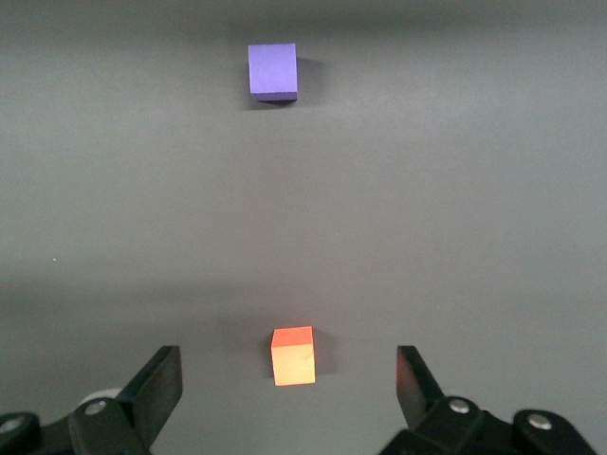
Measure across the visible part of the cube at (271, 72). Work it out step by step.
Actual size ≈ 6.0 cm
Edge pixels: (250, 73), (296, 71)
Size in the image = √((296 - 250)² + (73 - 71)²) = 46 px
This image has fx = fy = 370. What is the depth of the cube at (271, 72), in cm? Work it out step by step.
Depth = focal length × actual size / size in the image = 370 × 6.0 / 46 = 48.3 cm
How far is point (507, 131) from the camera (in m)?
0.54
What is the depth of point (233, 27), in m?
0.52
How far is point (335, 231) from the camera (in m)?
0.57
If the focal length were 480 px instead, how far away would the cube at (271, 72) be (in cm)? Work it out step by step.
Depth = focal length × actual size / size in the image = 480 × 6.0 / 46 = 62.6 cm
